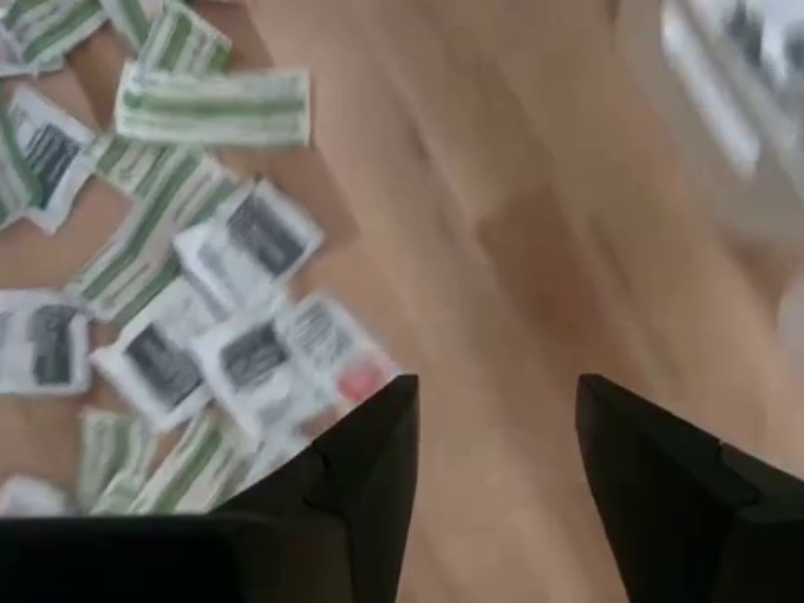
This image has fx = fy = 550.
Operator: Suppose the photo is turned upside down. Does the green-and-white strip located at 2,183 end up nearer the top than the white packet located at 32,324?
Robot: no
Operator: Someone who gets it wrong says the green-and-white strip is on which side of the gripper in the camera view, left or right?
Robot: right
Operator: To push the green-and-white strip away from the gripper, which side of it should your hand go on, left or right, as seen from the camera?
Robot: right
